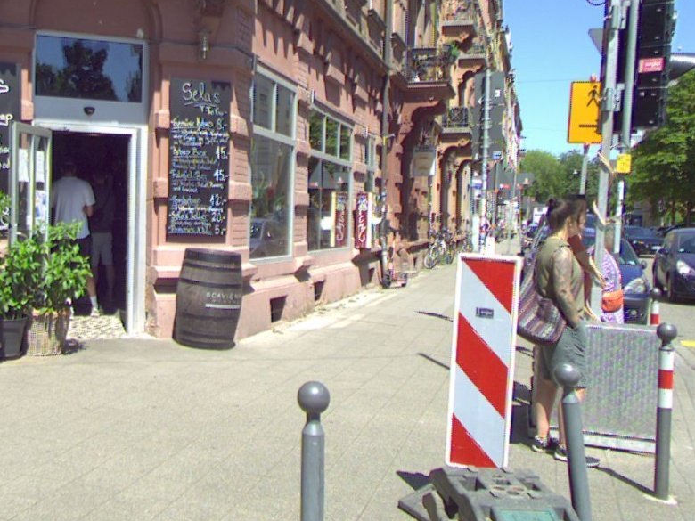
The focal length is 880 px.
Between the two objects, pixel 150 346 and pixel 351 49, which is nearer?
pixel 150 346

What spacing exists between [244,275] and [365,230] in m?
6.83

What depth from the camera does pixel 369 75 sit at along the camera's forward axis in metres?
18.9

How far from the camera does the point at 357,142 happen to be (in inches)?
738

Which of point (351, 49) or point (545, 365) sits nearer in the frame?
point (545, 365)

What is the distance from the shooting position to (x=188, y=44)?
9.08 meters

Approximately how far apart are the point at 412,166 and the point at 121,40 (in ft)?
49.1

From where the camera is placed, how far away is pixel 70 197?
9675 mm

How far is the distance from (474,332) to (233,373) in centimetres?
370

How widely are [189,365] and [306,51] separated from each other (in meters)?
7.37

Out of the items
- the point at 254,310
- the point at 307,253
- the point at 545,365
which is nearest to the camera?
the point at 545,365

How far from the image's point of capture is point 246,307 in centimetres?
1025

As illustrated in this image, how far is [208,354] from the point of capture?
8.42m

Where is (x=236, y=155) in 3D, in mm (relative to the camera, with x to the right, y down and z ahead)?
(-1515, -1392, 12107)

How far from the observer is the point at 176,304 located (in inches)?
334

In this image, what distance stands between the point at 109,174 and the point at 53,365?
2.50 meters

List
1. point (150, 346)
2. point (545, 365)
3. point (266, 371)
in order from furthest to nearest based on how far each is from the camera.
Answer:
point (150, 346)
point (266, 371)
point (545, 365)

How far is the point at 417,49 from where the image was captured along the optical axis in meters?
21.3

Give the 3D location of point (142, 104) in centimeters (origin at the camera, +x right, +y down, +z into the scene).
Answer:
(-209, -155, 888)

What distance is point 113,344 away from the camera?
8409 millimetres

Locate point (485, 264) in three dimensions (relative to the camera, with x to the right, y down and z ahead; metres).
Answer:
(0.60, 0.01, 4.32)

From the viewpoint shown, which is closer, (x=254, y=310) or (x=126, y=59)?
(x=126, y=59)

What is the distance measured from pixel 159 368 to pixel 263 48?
5127mm
